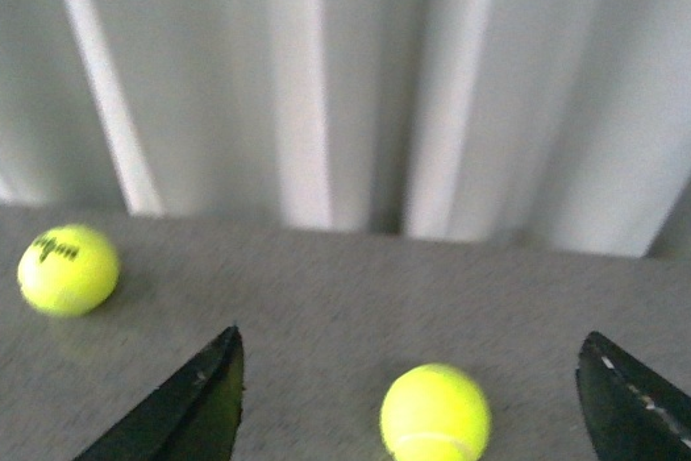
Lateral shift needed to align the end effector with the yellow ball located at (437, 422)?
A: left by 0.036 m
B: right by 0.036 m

B: right by 0.036 m

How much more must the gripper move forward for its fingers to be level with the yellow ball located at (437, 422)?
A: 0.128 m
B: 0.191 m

A: 0.128 m

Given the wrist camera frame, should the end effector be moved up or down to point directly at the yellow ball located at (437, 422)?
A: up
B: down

B: down

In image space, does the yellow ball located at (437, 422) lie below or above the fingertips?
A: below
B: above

A: below

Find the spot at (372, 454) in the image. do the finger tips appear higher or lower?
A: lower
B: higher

B: higher

